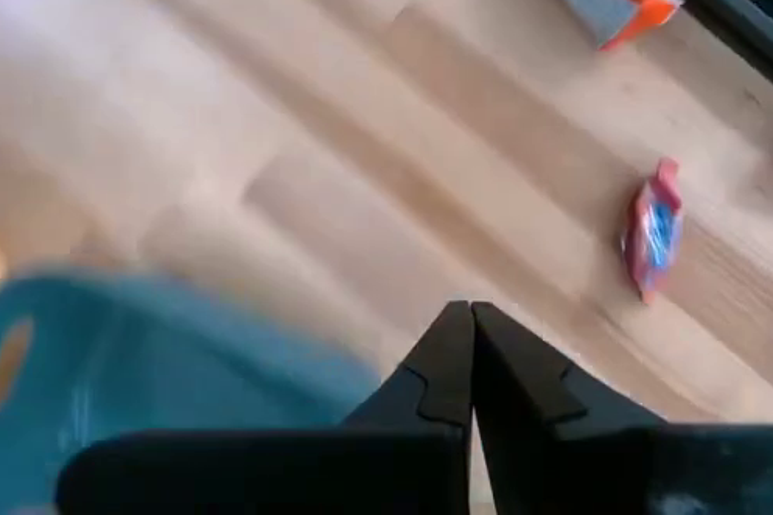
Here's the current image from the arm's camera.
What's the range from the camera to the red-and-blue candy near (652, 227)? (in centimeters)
Depth: 20.9 cm.
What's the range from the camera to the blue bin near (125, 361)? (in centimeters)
Depth: 22.3 cm.
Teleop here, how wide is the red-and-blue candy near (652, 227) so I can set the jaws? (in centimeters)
About 2.2 cm.
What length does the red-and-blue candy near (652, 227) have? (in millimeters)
I'd guess 58 mm.
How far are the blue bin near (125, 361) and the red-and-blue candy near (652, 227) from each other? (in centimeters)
Looks like 23.6 cm.
